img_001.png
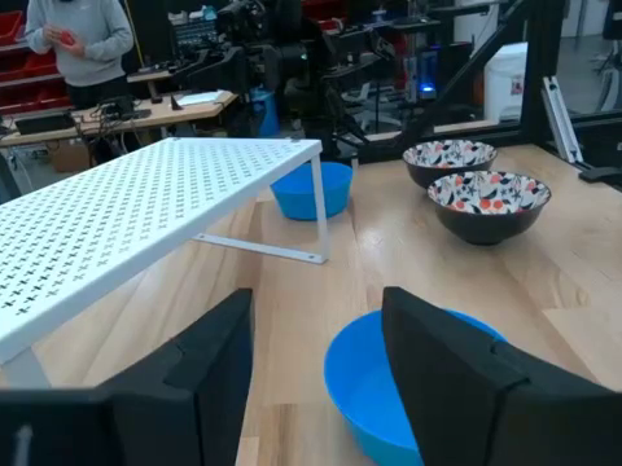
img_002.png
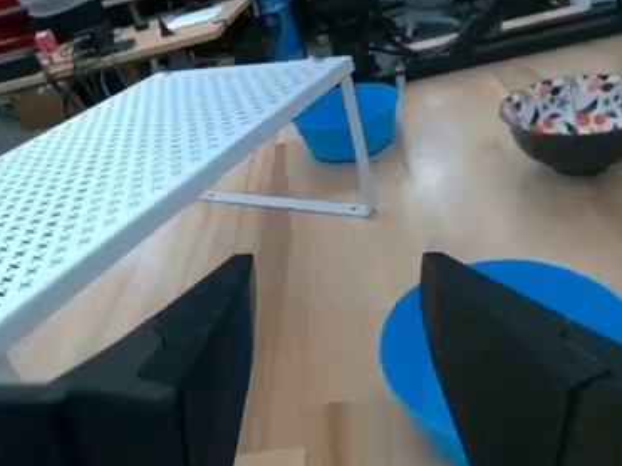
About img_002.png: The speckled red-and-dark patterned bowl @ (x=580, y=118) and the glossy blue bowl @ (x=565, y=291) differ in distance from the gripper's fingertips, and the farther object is the speckled red-and-dark patterned bowl.
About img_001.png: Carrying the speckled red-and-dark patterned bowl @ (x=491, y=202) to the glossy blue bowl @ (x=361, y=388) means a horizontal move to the left in the frame.
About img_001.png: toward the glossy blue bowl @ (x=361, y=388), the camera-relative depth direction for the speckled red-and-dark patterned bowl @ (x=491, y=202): closer
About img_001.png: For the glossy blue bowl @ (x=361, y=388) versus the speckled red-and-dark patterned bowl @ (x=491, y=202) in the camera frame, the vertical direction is down.
